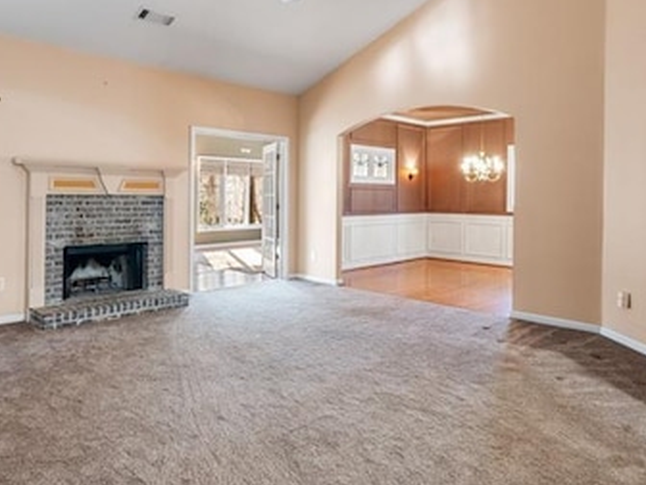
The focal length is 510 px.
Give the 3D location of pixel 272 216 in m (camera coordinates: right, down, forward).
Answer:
(-0.82, -0.43, 7.86)

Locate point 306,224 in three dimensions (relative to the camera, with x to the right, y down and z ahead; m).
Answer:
(-0.28, -0.30, 7.67)

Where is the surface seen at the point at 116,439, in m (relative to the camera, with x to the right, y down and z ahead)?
(-1.11, 1.04, 2.70)

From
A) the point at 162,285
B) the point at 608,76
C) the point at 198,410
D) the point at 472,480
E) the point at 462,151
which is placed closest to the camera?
the point at 472,480

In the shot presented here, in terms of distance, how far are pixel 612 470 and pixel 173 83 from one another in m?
5.69

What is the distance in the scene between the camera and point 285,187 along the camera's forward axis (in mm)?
7595

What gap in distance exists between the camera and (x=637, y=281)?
4.43 m

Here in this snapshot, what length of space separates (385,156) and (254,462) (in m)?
7.54

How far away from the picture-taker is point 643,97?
425cm

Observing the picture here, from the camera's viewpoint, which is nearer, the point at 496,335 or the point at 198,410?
the point at 198,410

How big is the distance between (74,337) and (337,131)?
4.33 metres

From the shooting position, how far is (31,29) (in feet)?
15.3

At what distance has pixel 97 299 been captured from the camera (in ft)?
17.6

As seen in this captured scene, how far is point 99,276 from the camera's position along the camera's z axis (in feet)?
18.9

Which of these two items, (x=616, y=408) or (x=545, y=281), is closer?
(x=616, y=408)

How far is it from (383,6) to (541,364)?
411 centimetres

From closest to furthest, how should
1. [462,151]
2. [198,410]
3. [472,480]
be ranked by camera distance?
1. [472,480]
2. [198,410]
3. [462,151]

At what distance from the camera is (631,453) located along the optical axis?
2.74m

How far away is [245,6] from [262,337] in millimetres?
3360

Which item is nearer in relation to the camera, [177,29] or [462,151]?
[177,29]

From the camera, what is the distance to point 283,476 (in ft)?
7.95

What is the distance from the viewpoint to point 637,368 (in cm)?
402

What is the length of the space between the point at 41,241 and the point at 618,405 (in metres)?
5.11
